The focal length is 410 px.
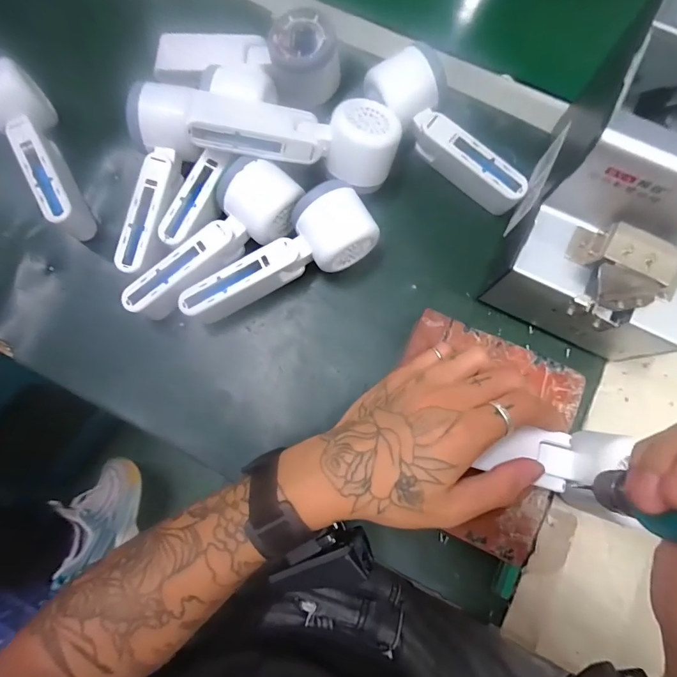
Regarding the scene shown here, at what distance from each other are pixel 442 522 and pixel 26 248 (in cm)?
40.1

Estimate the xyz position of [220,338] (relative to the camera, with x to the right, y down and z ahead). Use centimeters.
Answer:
(-10.3, 0.0, 35.7)

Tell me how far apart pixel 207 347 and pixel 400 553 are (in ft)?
0.754

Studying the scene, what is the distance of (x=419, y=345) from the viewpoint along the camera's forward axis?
311 millimetres

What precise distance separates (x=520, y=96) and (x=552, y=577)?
1.379ft

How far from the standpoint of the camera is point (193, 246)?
320mm

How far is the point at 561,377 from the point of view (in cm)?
30.3

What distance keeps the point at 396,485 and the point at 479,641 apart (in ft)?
1.013

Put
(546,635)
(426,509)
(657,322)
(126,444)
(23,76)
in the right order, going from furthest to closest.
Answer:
(126,444)
(23,76)
(546,635)
(657,322)
(426,509)

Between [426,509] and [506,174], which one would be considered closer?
[426,509]

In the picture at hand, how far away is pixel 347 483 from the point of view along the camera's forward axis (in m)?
0.250

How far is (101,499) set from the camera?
776 mm

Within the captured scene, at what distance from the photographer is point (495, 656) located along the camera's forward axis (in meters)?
0.422

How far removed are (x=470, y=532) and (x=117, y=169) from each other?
42.6 cm

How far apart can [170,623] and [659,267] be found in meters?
0.380

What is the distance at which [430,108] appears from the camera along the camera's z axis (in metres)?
0.348

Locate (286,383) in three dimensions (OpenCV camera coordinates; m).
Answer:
(-0.044, 0.038, 0.345)

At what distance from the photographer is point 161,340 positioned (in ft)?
1.178

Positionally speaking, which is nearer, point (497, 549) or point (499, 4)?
point (497, 549)

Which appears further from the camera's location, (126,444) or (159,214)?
(126,444)

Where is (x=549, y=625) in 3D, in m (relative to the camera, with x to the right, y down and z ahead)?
(0.157, 0.213, 0.305)

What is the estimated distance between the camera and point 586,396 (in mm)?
338

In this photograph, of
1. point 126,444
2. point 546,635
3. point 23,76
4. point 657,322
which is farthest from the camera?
point 126,444
